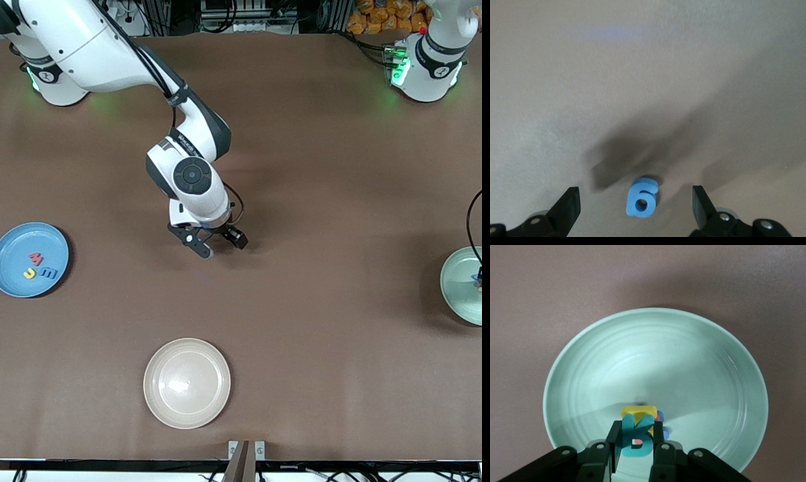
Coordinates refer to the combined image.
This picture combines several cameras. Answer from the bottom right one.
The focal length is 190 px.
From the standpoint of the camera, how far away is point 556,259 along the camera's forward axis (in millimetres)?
160

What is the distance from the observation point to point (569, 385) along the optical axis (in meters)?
0.18

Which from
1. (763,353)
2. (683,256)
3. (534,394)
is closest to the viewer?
(683,256)

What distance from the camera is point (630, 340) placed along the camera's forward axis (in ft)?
0.57

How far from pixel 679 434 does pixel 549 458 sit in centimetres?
13.1

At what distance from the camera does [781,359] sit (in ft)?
0.58

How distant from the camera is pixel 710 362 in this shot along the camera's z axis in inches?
6.88

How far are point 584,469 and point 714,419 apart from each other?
141mm

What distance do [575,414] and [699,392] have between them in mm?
126

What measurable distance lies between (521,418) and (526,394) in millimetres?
31

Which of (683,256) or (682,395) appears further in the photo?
(682,395)

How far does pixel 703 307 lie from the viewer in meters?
0.17

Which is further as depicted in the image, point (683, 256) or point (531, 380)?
point (531, 380)

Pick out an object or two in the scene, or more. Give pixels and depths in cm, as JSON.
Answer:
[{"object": "teal letter", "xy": [636, 436], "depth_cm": 14.7}, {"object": "mint green plate", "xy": [588, 368], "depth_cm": 18.1}]

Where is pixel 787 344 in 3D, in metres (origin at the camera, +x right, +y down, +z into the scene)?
(0.126, -0.019, 0.173)

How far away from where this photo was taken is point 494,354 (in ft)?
0.61

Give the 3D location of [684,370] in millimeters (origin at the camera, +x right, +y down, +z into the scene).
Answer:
(33, 4, 180)

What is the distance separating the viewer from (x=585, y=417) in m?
0.20
